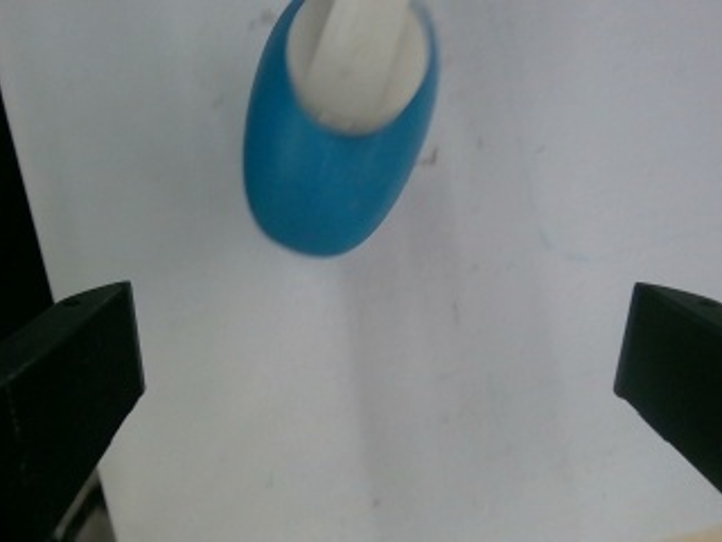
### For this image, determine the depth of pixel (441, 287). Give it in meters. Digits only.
0.307

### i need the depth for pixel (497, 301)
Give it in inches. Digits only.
12.3

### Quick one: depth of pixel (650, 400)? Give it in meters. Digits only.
0.092

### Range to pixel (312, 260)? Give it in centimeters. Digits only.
29.6

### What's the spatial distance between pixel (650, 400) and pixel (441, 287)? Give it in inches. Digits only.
8.5

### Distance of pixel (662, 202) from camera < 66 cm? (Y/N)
Y

